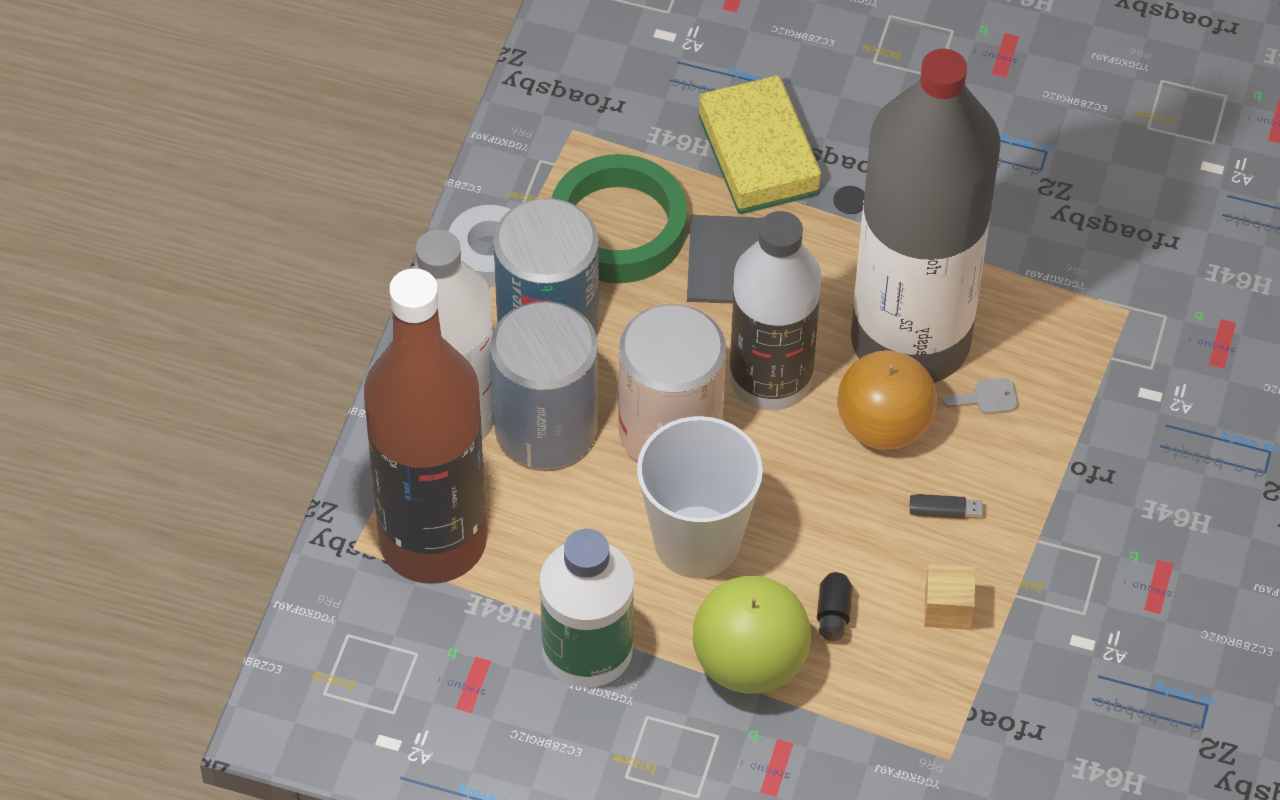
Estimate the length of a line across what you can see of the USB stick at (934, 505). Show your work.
True size ≈ 5.0 cm
Opposite edges: (910, 504), (981, 508)
Size in the image = √((981 − 910)² + (508 − 504)²) = 71 px
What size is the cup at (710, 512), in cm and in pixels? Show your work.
True size ≈ 11.1 cm
Opposite edges: (687, 418), (724, 569)
Size in the image = √((724 − 687)² + (569 − 418)²) = 155 px
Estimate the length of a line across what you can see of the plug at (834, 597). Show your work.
True size ≈ 4.9 cm
Opposite edges: (831, 640), (837, 572)
Size in the image = √((837 − 831)² + (640 − 572)²) = 68 px
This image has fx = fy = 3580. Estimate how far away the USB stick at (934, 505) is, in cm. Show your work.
Distance = focal length × true size / size in the image = 3580 × 5.0 / 71 = 252.1 cm
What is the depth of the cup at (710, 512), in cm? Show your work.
Distance = focal length × true size / size in the image = 3580 × 11.1 / 155 = 256.4 cm
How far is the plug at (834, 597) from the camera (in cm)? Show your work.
Distance = focal length × true size / size in the image = 3580 × 4.9 / 68 = 258.0 cm
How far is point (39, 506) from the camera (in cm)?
341.9
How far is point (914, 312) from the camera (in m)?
2.511
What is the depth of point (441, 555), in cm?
246.3
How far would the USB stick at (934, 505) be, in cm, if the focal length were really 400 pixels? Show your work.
Distance = focal length × true size / size in the image = 400 × 5.0 / 71 = 28.2 cm
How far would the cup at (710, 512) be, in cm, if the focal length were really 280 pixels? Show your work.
Distance = focal length × true size / size in the image = 280 × 11.1 / 155 = 20.1 cm
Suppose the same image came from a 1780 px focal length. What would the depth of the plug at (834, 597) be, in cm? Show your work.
Distance = focal length × true size / size in the image = 1780 × 4.9 / 68 = 128.3 cm
